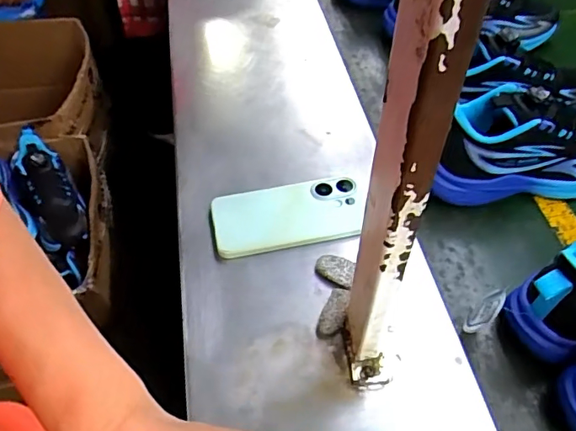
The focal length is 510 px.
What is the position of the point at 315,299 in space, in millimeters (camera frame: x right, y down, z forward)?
(26, 79, 481)

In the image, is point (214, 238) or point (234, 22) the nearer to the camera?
point (214, 238)

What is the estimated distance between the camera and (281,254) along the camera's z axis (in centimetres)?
51.8

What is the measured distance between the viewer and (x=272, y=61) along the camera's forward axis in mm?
725

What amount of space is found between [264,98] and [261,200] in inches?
8.20

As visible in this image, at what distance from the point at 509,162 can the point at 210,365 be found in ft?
1.188

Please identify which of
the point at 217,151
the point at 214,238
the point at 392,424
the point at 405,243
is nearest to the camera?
the point at 405,243

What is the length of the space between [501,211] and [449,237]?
0.072 m

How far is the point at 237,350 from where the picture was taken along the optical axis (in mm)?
447

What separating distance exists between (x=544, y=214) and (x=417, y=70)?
1.371 ft

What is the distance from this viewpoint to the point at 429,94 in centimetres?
22.1

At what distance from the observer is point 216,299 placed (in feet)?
1.580

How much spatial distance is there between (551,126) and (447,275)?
18.1 cm

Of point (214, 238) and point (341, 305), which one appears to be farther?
point (214, 238)

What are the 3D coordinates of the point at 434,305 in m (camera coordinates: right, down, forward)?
(0.130, 0.080, 0.453)

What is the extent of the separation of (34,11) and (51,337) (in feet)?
3.559

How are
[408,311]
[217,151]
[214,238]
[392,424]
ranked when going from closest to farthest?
[392,424] → [408,311] → [214,238] → [217,151]

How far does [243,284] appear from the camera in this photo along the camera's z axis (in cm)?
49.6

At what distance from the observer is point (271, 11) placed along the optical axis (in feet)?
2.775

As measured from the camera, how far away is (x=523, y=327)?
43.0 cm

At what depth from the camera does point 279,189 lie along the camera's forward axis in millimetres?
559

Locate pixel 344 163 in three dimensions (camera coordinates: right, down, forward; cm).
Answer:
(6.4, -5.8, 57.2)

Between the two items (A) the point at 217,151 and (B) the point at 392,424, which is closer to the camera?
(B) the point at 392,424
